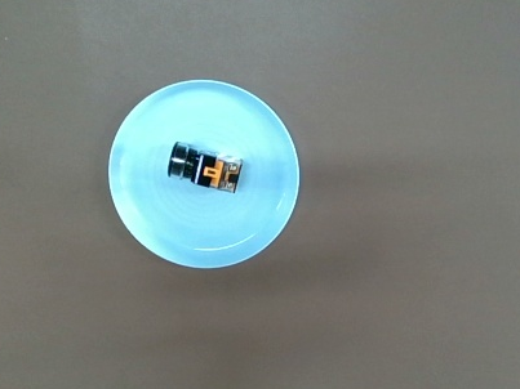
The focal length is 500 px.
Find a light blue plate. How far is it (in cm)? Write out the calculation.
Position in the image: (192, 224)
Endpoints: (109, 173), (298, 173)
Span in pixels = 298 - 109 = 189 px
Real span ≈ 18.4 cm
Depth = focal length × real span / span in pixels = 500 × 18.4 / 189 = 48.7 cm
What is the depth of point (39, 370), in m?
0.570
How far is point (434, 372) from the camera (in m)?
0.587
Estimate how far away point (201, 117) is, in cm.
48.0
